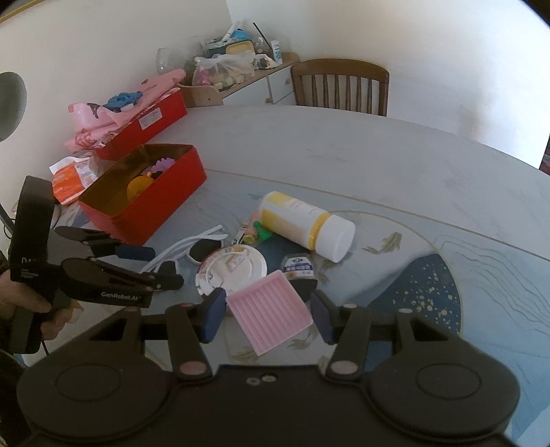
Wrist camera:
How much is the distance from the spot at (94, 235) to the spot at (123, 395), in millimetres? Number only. 271
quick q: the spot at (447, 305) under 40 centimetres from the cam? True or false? true
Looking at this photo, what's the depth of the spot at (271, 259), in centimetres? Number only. 28.4
